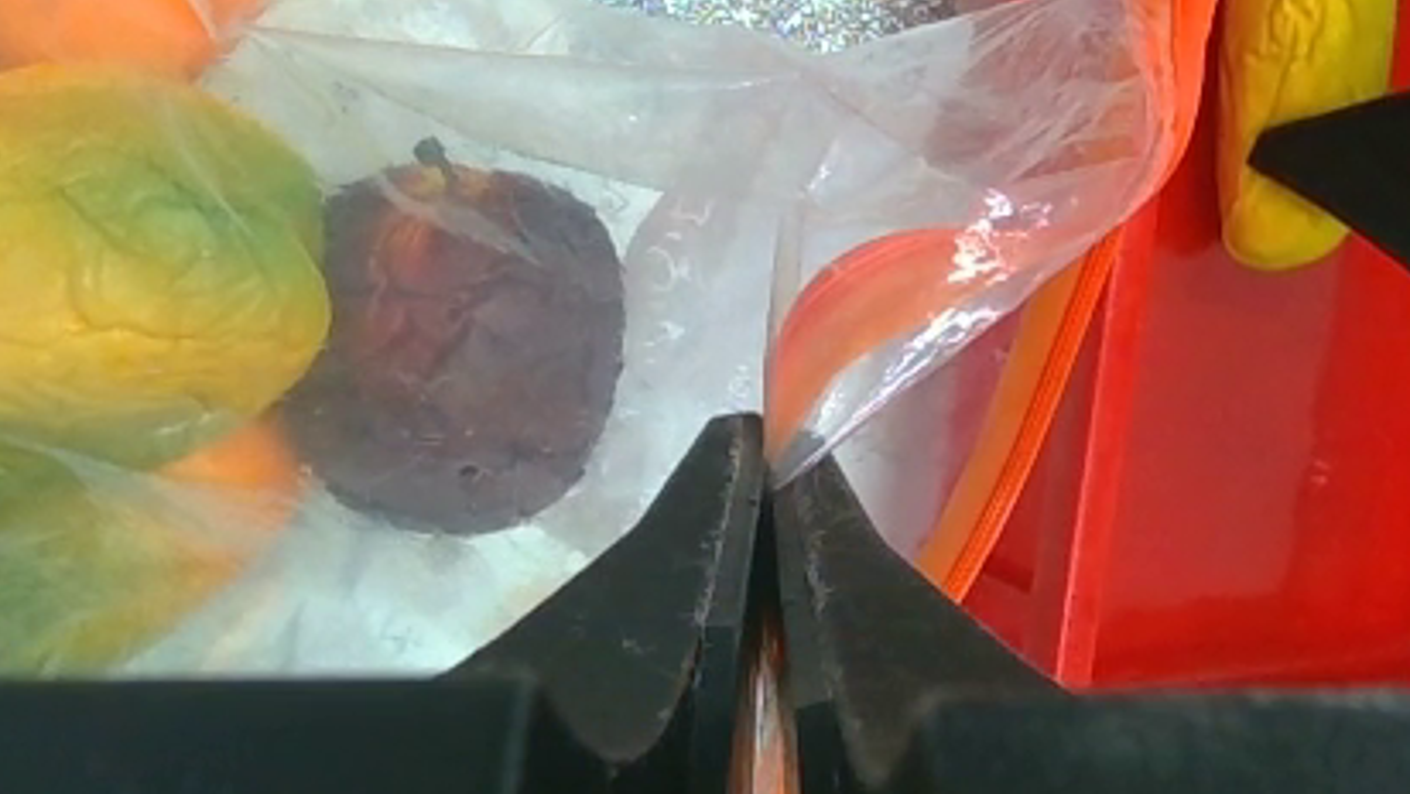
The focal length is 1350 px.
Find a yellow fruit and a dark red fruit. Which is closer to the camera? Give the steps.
Yellow fruit: at (1309, 8), depth ≈ 38.9 cm
Dark red fruit: at (450, 412), depth ≈ 23.6 cm
Compare the depths: 23.6 < 38.9
Closer: dark red fruit
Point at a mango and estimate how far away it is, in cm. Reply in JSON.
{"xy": [18, 282], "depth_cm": 18.7}
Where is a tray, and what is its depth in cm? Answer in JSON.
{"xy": [1326, 474], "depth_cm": 48.8}
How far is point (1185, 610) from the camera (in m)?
0.46
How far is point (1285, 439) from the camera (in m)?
0.47
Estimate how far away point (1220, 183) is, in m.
0.42
